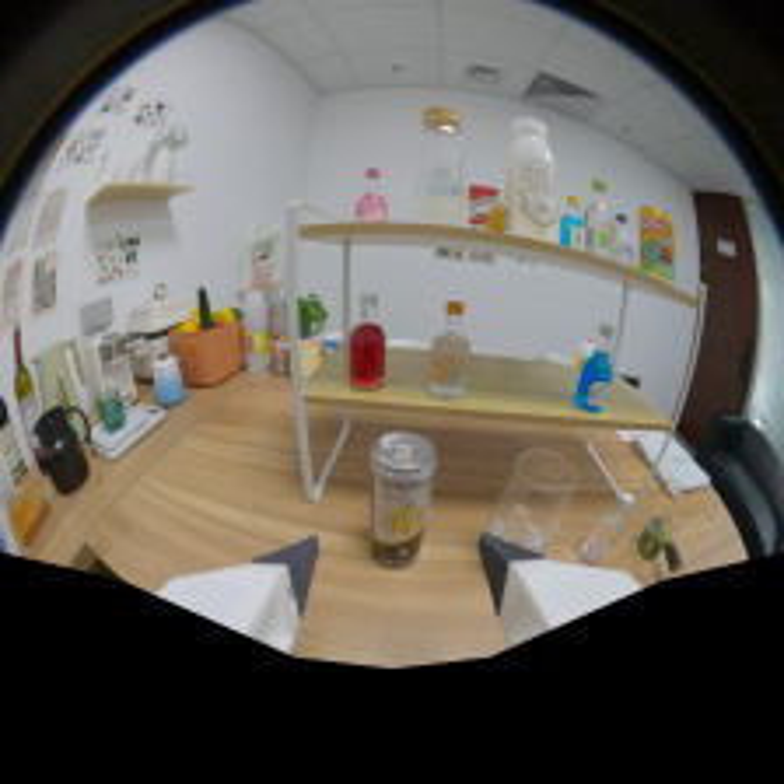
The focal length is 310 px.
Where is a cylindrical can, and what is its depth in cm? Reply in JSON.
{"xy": [400, 498], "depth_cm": 23.9}
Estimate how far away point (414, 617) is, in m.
0.234
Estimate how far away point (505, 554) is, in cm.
9.9
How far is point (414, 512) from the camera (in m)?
0.250
